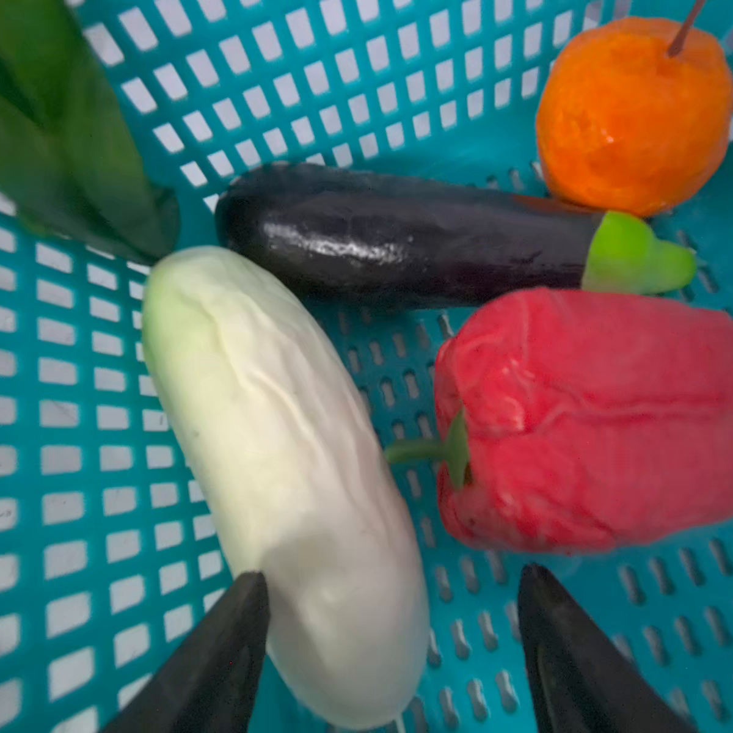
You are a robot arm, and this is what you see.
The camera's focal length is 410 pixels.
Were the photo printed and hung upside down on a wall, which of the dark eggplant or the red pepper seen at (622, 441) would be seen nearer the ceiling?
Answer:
the red pepper
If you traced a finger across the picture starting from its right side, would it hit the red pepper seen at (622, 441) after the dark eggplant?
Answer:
no
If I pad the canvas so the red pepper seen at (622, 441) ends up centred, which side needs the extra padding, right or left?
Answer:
right
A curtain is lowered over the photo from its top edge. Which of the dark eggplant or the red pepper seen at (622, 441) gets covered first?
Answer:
the dark eggplant
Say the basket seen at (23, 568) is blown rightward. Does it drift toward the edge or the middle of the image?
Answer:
the middle
